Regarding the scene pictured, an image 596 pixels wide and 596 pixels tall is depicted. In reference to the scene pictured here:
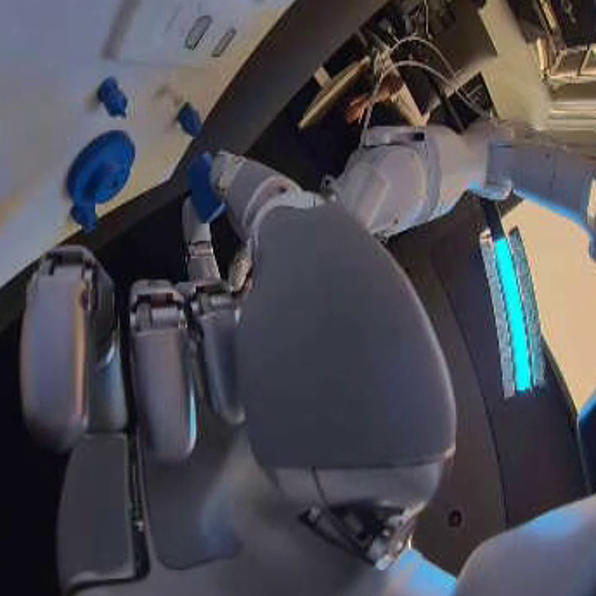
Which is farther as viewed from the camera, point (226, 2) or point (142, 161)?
point (142, 161)

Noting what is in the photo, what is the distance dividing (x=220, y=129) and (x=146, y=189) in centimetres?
14.1

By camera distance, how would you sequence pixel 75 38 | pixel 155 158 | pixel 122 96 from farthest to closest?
pixel 155 158
pixel 122 96
pixel 75 38

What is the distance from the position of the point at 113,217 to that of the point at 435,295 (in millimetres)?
2420

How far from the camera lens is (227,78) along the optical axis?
0.19m

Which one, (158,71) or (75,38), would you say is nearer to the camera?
(75,38)

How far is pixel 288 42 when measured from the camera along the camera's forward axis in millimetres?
223

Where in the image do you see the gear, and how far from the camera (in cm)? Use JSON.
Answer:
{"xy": [101, 168], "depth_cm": 11.4}

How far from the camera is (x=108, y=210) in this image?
7.48 inches

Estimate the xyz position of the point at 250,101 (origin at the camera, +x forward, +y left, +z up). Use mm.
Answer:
(303, 67, 245)

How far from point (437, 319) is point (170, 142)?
2.27 meters

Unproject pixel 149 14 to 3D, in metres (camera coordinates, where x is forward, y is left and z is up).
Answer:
(0.061, 0.067, 0.108)

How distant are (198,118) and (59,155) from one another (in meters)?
0.13

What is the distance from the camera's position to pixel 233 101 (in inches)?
10.00

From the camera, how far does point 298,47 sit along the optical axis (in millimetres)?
258

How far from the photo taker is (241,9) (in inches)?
4.32

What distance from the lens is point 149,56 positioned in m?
0.08

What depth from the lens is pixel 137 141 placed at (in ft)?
0.49
